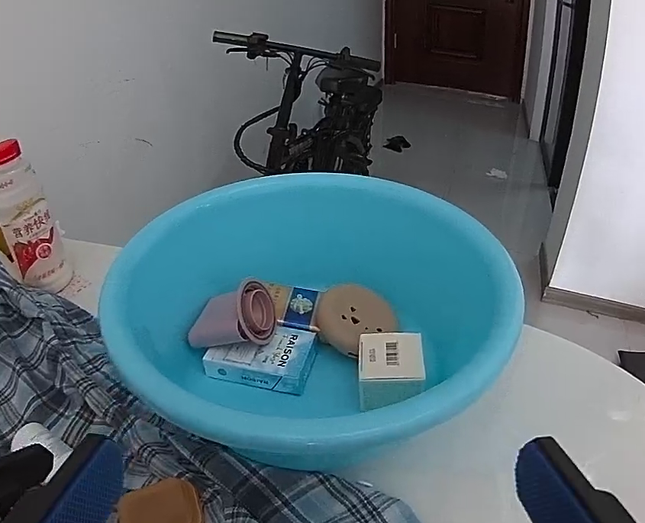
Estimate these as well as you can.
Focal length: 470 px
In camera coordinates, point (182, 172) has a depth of 151.1cm.
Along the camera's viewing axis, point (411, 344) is 36.3cm out.
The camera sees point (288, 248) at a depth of 45.9cm.
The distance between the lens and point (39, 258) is 47.2cm.
